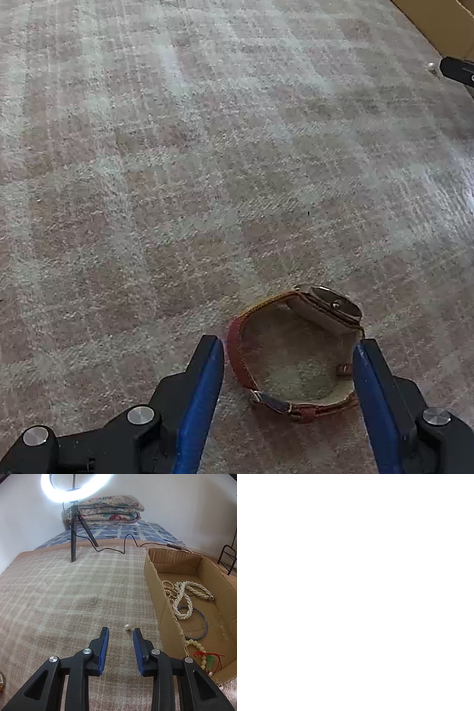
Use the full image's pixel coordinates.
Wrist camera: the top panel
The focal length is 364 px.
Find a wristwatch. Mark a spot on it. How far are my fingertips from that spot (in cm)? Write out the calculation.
Where the fingertips would meet: at (285, 349), depth ≈ 13.1 cm
Wristwatch: at (302, 349), depth ≈ 16.2 cm
Forward = object depth - fingertip depth = 16.2 - 13.1 = 3.1 cm
Right of the fingertips ≈ 0.8 cm
Down from the fingertips ≈ 0.8 cm
Distance = √(forward² + right² + down²) = √(3.1² + 0.8² + 0.8²) = 3.3 cm
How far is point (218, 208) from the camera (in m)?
0.168
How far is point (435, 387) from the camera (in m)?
0.182
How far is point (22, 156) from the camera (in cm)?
13.6
